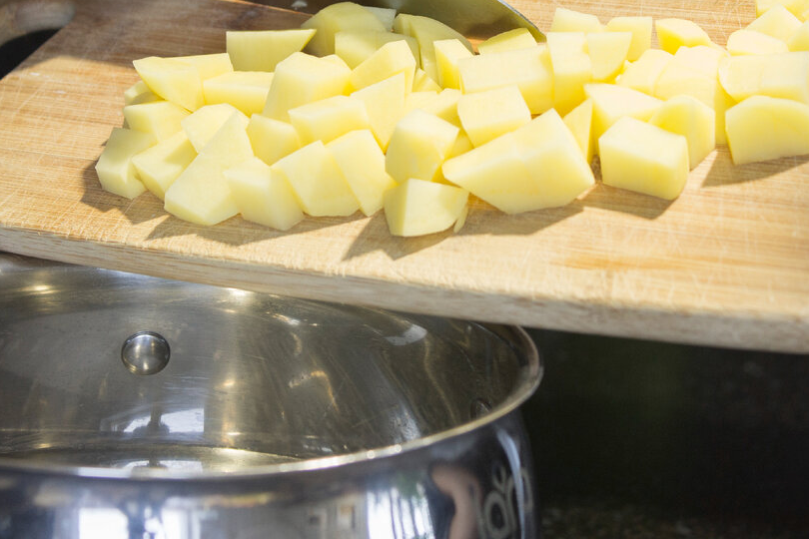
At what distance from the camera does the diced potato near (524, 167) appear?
Around 20.8 inches
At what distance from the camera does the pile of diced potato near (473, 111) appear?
Around 21.8 inches
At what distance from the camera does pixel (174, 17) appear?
Around 26.5 inches
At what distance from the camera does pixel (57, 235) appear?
Around 21.8 inches
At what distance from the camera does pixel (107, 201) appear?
Around 22.4 inches
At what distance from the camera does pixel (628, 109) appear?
Around 21.9 inches
